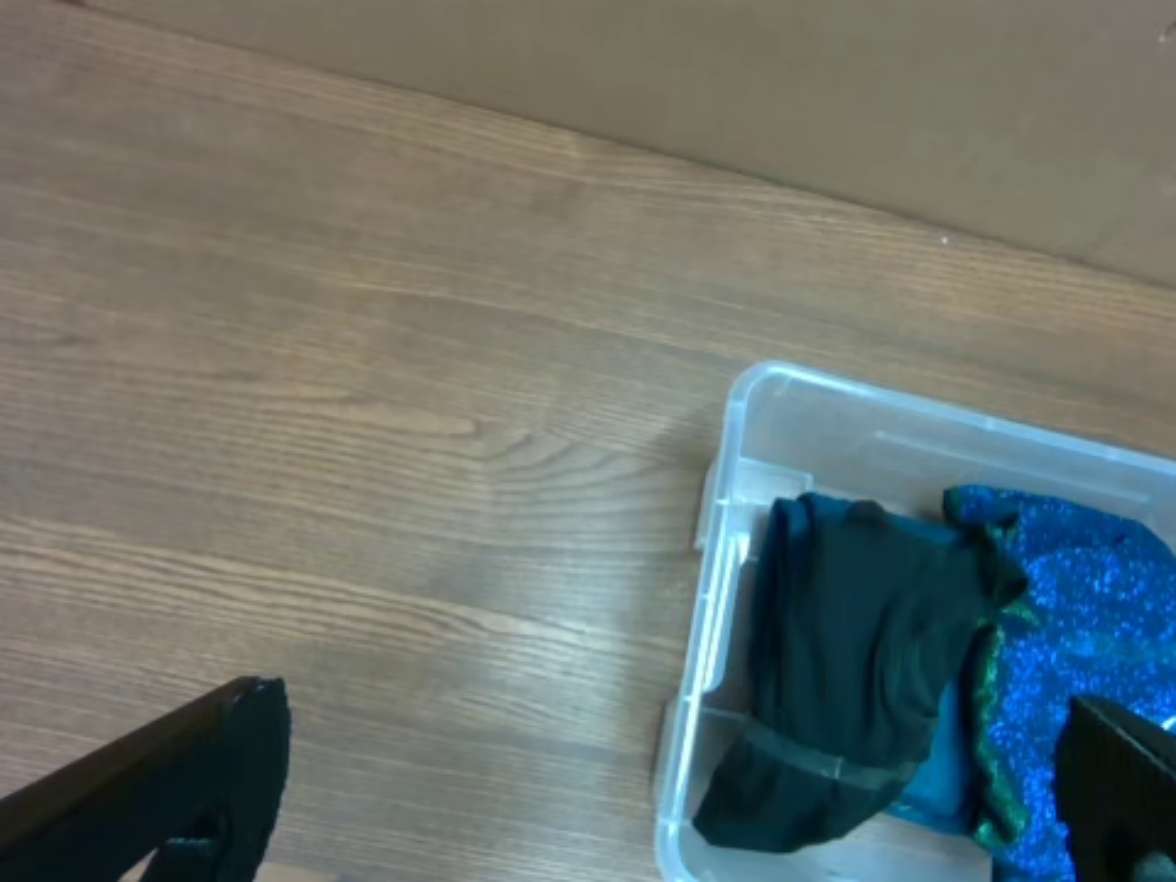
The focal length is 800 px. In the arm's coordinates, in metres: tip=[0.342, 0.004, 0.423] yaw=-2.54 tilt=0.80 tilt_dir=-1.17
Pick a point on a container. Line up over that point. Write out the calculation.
Container: pixel (846, 439)
Spot straight below the gripper: (526, 710)
Error right in the image ≈ 0.184 m
Error up in the image ≈ 0.164 m
Image right, in the arm's axes = (cos(yaw), sin(yaw)) = (cos(-2.54), sin(-2.54)) = (-0.824, -0.566)
Image up, in the arm's axes = (-sin(yaw), cos(yaw)) = (0.566, -0.824)
Move = error right × image right + error up × image up = 0.184 × (-0.824, -0.566) + 0.164 × (0.566, -0.824) = (-0.059, -0.239) m
Target = tip + move = (0.342, 0.004) + (-0.059, -0.239) = (0.283, -0.235) m
Length of the move = √((-0.059)² + (-0.239)²) = 0.246 m
Lined up to begin with (within 0.02 m)? 0.246 ≥ 0.02, so no
